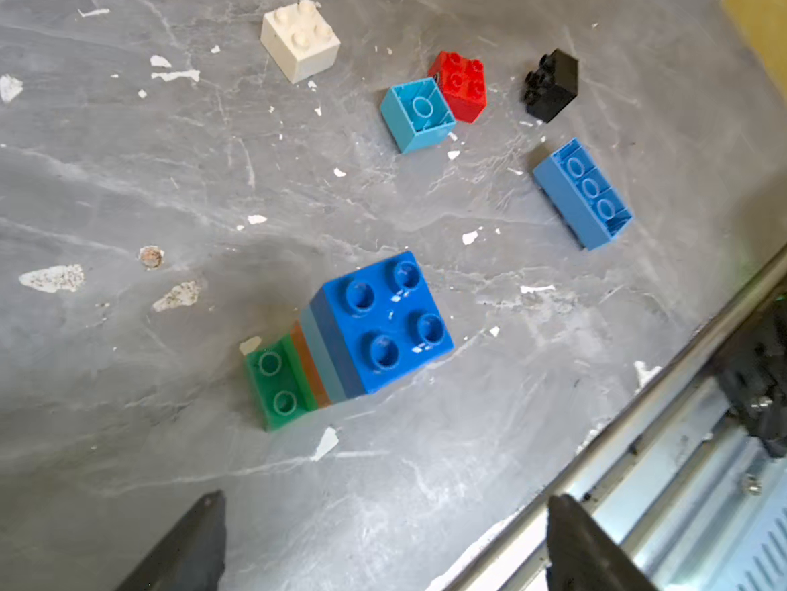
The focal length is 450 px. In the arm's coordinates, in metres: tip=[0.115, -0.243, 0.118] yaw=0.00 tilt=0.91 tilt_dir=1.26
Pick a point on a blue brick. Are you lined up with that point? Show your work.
Blue brick: pixel (584, 197)
Going straight down, the gripper lands at: (283, 488)
Gap right in the picture ≈ 0.177 m
Gap up in the picture ≈ 0.159 m
Picture right, in the arm's axes = (cos(yaw), sin(yaw)) = (cos(0.00), sin(0.00)) = (1.000, 0.000)
Picture up, in the arm's axes = (-sin(yaw), cos(yaw)) = (0.000, 1.000)
Move = gap right × picture right + gap up × picture up = 0.177 × (1.000, 0.000) + 0.159 × (0.000, 1.000) = (0.177, 0.159) m
Goal = tip + move = (0.115, -0.243) + (0.177, 0.159) = (0.292, -0.084) m
Distance to move = √(0.177² + 0.159²) = 0.238 m
Lined up (within 0.02 m)? 0.238 ≥ 0.02, so no
